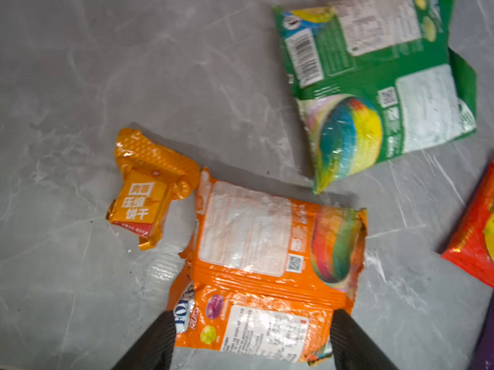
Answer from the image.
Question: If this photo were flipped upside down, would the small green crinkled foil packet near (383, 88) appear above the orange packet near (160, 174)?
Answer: no

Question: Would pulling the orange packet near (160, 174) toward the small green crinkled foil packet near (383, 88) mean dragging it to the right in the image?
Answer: yes

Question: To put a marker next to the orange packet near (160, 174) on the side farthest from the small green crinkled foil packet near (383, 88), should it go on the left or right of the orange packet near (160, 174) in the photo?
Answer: left

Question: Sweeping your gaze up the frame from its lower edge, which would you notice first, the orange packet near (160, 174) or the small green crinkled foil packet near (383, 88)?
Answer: the orange packet

